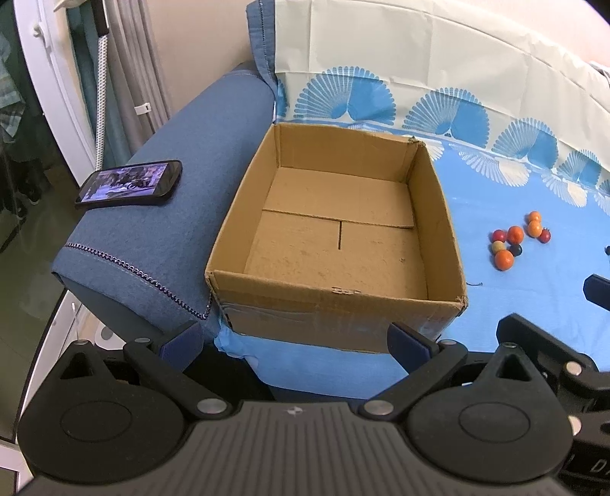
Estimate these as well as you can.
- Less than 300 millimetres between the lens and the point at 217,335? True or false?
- False
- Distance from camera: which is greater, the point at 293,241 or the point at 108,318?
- I'd go with the point at 293,241.
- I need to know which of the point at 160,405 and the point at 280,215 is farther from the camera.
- The point at 280,215 is deeper.
